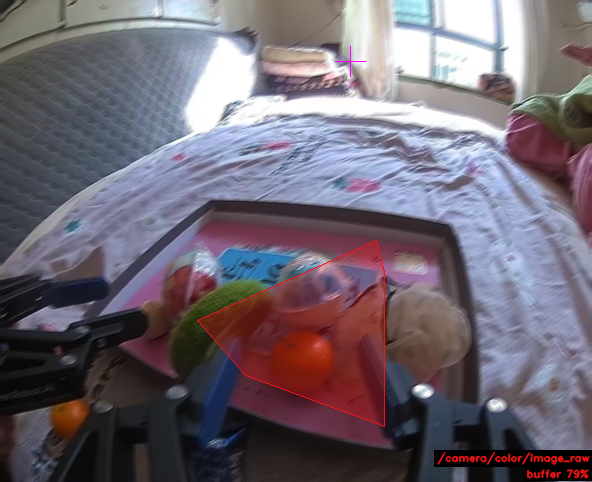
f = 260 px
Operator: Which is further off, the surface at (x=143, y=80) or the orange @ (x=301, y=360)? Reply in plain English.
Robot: The surface at (x=143, y=80) is the farther one.
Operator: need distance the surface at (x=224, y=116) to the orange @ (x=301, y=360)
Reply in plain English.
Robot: 1.342 meters
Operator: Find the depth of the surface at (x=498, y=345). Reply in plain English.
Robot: I'd say 0.151 meters.
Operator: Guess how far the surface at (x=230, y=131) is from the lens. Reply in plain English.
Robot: About 0.740 meters.
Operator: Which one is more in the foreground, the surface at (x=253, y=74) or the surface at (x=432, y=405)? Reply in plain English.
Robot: the surface at (x=432, y=405)
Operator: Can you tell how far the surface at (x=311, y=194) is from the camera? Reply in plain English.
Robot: The depth is 0.387 meters.
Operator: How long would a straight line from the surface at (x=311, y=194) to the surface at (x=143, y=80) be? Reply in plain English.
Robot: Around 0.882 meters, point to point.
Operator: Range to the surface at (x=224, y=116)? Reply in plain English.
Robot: Estimated at 1.214 meters.
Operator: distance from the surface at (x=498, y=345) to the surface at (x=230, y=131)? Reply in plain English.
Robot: Roughly 0.802 meters in a straight line.
